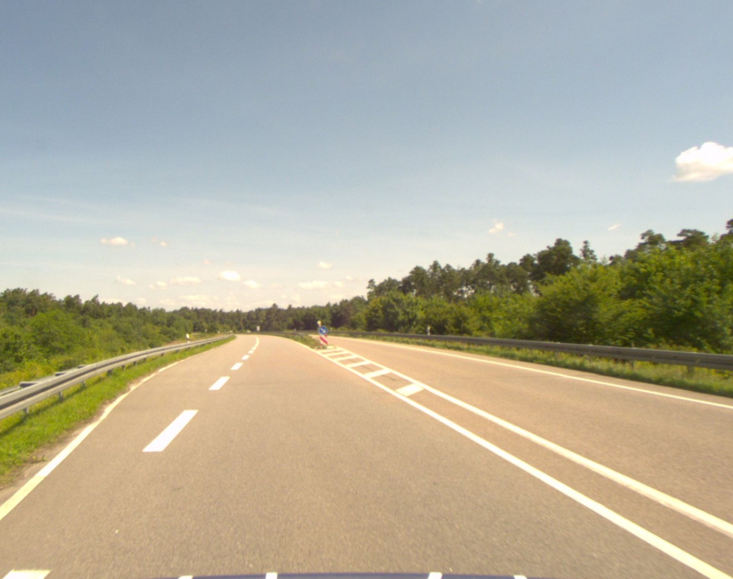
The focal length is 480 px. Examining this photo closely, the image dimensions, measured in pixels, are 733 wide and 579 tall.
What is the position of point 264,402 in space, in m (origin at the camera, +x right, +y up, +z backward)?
(-2.32, -2.48, -10.34)

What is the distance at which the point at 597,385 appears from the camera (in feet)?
42.9

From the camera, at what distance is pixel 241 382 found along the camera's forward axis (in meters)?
13.9

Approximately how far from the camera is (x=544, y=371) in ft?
54.0

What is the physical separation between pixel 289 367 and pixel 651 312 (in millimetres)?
15972

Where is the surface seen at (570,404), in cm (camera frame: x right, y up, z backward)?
(381, -228, -1028)

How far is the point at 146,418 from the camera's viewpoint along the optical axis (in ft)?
27.5

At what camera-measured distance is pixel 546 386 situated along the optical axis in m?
13.0

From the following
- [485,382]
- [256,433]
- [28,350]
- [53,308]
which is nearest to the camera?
[256,433]

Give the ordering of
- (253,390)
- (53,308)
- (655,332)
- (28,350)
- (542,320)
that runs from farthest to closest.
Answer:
1. (53,308)
2. (28,350)
3. (542,320)
4. (655,332)
5. (253,390)

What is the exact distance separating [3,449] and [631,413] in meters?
10.1

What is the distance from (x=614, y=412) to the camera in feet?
31.0

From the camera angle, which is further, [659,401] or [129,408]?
[659,401]

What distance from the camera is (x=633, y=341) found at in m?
25.6

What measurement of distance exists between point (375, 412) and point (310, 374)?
7225 mm

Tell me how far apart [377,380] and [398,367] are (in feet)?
12.5

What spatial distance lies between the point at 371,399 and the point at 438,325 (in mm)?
35008

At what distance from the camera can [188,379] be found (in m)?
15.0

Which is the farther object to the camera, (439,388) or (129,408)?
(439,388)

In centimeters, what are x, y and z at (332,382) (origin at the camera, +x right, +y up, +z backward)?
(-112, -271, -1395)

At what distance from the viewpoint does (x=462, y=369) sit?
17.3 meters

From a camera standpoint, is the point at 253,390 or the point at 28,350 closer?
the point at 253,390

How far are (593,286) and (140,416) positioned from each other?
21698 millimetres
